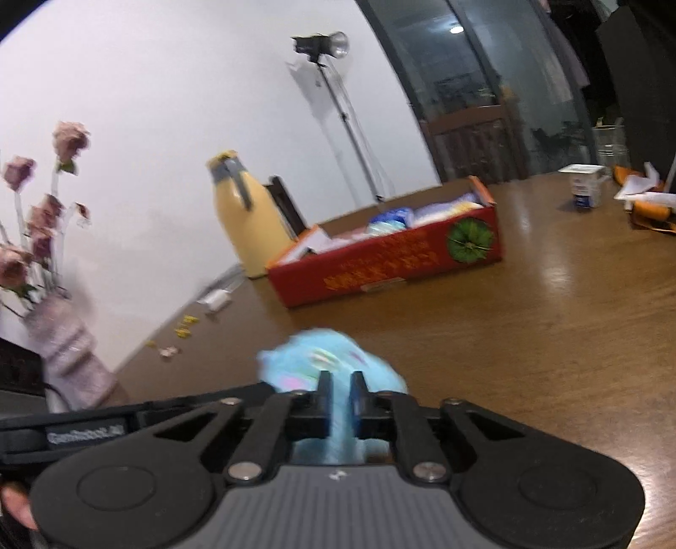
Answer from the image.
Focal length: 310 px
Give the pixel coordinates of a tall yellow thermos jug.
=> column 244, row 219
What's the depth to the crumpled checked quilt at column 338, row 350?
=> not in this picture
